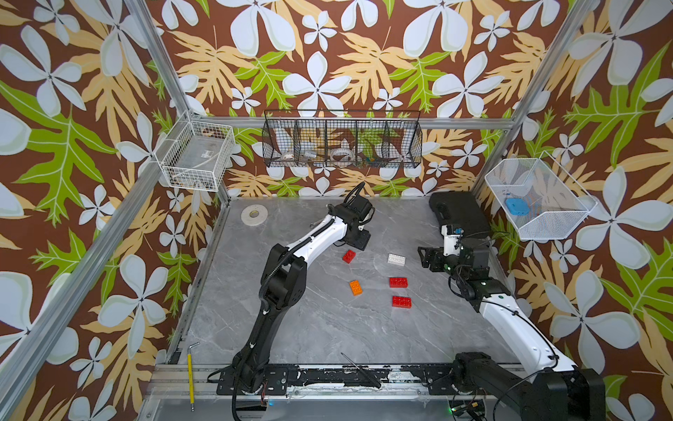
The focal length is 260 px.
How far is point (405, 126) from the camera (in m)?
0.941
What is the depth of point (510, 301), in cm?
55.2
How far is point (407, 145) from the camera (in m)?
1.001
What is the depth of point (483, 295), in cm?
57.2
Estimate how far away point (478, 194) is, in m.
1.211
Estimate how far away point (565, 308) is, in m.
0.746
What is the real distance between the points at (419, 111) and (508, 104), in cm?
31.5
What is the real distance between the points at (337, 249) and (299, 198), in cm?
36.6
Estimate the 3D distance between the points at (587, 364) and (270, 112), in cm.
122.2
